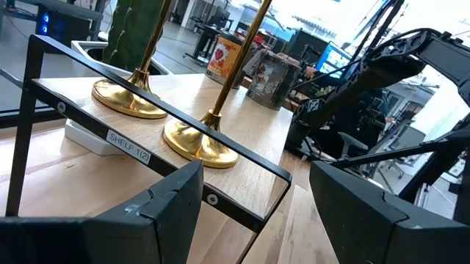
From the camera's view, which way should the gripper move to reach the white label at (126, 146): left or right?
left
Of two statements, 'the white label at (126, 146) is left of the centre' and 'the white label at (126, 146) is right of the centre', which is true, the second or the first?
the first
